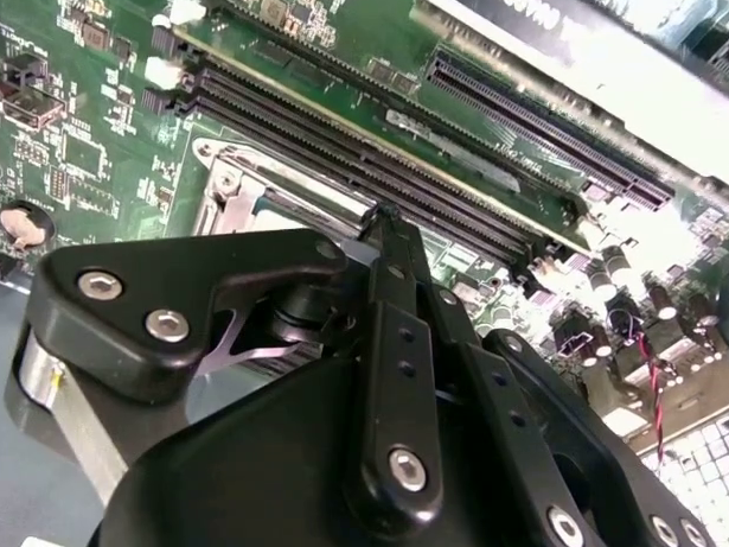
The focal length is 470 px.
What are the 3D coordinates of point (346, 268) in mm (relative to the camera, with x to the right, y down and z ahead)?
(-5, -1, 120)

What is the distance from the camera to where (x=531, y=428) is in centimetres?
8.5

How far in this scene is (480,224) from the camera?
0.176 m

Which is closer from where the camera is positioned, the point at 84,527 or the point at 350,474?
the point at 350,474

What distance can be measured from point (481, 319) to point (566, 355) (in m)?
0.038

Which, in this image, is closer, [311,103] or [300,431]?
[300,431]

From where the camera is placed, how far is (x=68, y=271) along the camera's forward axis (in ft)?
0.236

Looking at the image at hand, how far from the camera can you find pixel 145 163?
18.5 centimetres

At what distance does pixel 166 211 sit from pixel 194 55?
0.256 ft

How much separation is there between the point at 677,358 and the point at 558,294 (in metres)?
0.052

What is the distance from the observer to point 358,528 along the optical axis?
0.062 m

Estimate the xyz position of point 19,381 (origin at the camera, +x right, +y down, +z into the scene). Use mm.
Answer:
(-59, 19, 79)

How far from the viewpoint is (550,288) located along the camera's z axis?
0.575 feet

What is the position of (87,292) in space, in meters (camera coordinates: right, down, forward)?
(-0.042, 0.003, 0.070)

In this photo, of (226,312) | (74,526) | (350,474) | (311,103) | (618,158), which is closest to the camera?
(350,474)

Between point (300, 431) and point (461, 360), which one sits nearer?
point (300, 431)

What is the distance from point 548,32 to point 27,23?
0.173 metres

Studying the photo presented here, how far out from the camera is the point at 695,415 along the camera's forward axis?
0.182 meters

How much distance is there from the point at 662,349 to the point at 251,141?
0.181m

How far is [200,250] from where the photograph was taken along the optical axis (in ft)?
0.301

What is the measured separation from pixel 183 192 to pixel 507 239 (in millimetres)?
131

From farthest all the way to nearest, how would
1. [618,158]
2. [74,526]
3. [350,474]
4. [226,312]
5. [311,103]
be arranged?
[74,526], [618,158], [311,103], [226,312], [350,474]

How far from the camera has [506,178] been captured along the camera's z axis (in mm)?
151
